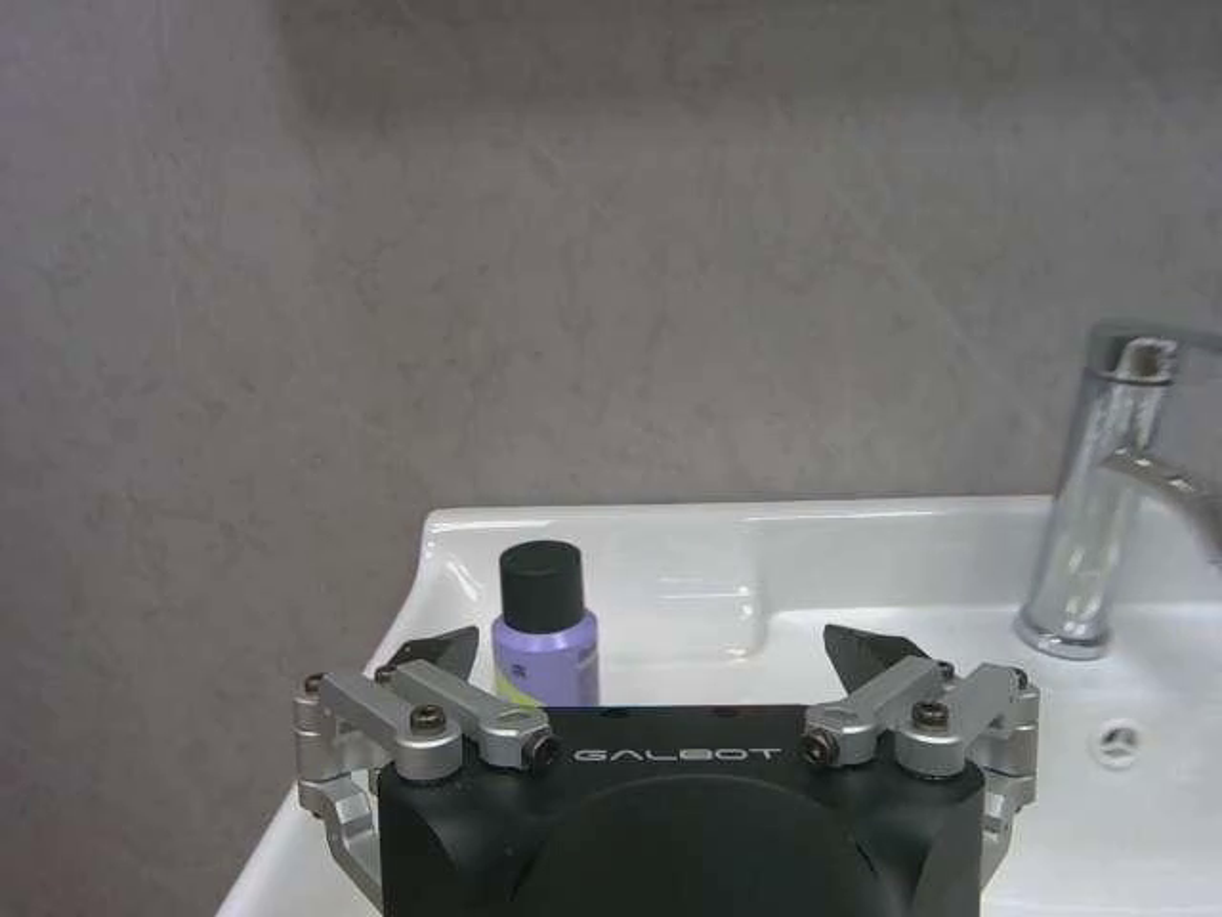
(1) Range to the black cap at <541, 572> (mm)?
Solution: 297 mm or so.
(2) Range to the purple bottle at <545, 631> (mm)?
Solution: 299 mm or so.
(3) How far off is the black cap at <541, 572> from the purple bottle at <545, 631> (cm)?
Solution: Somewhere around 2.4 cm.
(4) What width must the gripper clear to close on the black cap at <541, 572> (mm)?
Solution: Just about 31 mm.
